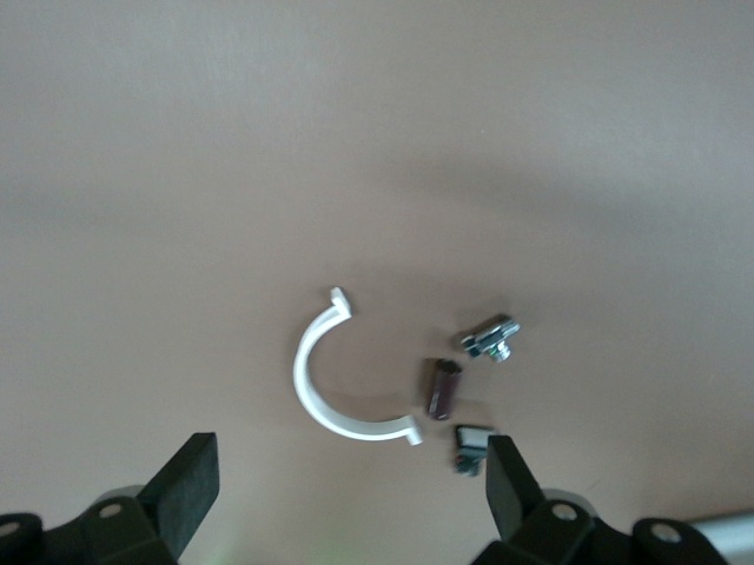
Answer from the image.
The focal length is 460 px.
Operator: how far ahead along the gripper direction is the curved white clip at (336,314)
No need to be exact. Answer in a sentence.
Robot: The along-axis distance from the fingertips to the curved white clip at (336,314) works out to 29 centimeters.
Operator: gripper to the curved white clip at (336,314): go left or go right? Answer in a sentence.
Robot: Horizontally, the curved white clip at (336,314) is offset from the gripper to the left.
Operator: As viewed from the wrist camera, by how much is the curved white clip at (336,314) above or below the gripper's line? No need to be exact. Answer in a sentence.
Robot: In the gripper frame, the curved white clip at (336,314)'s up/down displacement from the approach line is 1 centimeter up.
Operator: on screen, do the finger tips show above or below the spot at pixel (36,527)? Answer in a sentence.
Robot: The finger tips appear above the spot at pixel (36,527) in the image.
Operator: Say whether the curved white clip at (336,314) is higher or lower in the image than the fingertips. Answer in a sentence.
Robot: In the image, the curved white clip at (336,314) appears higher than the fingertips.
